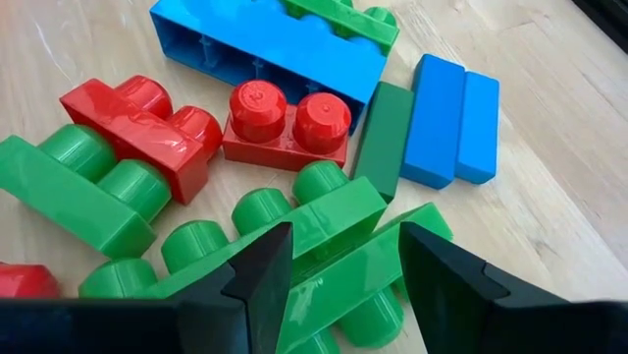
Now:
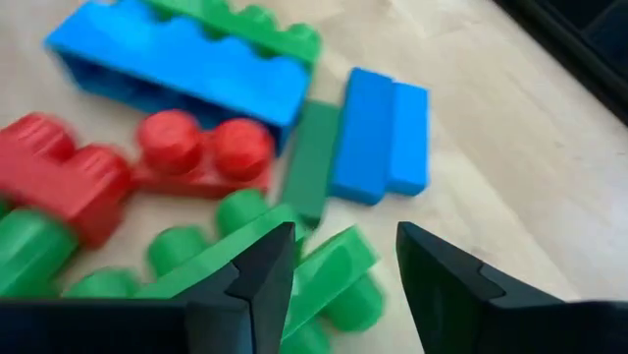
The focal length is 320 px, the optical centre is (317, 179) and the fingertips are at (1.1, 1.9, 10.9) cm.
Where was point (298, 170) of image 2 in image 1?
[370, 149]
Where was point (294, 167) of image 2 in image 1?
[365, 146]
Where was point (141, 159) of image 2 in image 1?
[230, 124]
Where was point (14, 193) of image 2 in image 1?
[121, 144]
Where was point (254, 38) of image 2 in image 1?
[333, 19]
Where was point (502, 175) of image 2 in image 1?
[570, 172]
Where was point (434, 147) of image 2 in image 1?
[501, 139]
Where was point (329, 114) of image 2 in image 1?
[404, 96]
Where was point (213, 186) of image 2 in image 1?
[294, 155]
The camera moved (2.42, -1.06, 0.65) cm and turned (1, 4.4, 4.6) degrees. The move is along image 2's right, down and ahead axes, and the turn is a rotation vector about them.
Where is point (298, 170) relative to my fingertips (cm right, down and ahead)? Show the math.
Match in image 1: (370, 149)
Lens distortion: small
With the camera's turn undone = (370, 149) rotated by (-1, -4.4, -4.6) degrees = (343, 152)
Parallax in x = 343 - 298 = 45 px
Pixels from centre = 343 - 317 = 26 px
Depth = (focal length * move right - pixels from centre * move ahead) / parallax = (320 * 2.42 - 26 * 0.65) / 45 = (774.4 - 16.9) / 45 = 757.5 / 45 = 16.8 cm
Right of the camera = (x - centre x) * depth / focal length = (298 - 317) * 16.8 / 320 = -1.0 cm
Down from the camera = (y - centre y) * depth / focal length = (170 - 179) * 16.8 / 320 = -0.5 cm
From the fingertips = (right, down, depth) - fingertips = (-1.0, -0.5, 16.8) - (1.1, 1.9, 10.9) = (-2.1, -2.4, 5.9) cm
Is that point where the fingertips would close? no
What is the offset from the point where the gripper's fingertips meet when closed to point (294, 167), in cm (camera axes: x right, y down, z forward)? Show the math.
Match in image 1: (365, 146)
Lens distortion: small
With the camera's turn undone = (365, 146) rotated by (-1, -4.4, -4.6) degrees = (338, 149)
Parallax in x = 338 - 294 = 44 px
Pixels from centre = 338 - 317 = 21 px
Depth = (focal length * move right - pixels from centre * move ahead) / parallax = (320 * 2.42 - 21 * 0.65) / 44 = (774.4 - 13.65) / 44 = 760.75 / 44 = 17.3 cm
Right of the camera = (x - centre x) * depth / focal length = (294 - 317) * 17.3 / 320 = -1.2 cm
Down from the camera = (y - centre y) * depth / focal length = (167 - 179) * 17.3 / 320 = -0.6 cm
From the fingertips = (right, down, depth) - fingertips = (-1.2, -0.6, 17.3) - (1.1, 1.9, 10.9) = (-2.3, -2.5, 6.4) cm
Is that point where the fingertips would close? no
